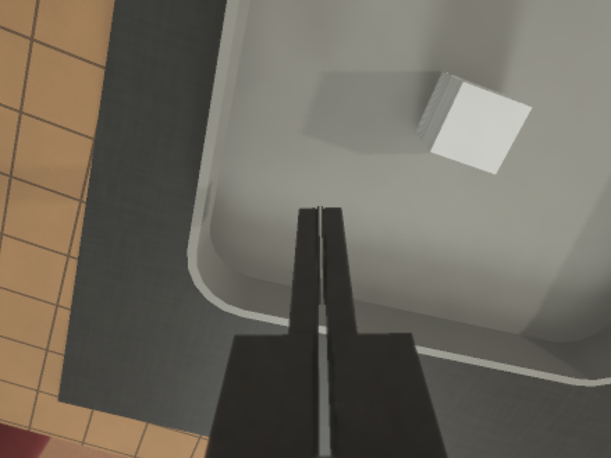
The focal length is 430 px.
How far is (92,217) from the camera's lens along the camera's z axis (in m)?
0.212

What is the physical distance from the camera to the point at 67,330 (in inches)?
9.69

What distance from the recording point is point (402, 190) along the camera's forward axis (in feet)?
0.647

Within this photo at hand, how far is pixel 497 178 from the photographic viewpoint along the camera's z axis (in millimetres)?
194

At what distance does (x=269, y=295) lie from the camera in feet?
0.698

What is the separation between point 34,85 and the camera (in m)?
0.183

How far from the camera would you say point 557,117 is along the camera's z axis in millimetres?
180

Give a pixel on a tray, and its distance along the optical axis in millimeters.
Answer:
(536, 9), 160 millimeters

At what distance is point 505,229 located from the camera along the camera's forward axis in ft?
0.674

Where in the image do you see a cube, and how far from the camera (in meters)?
(471, 123), 0.154 meters
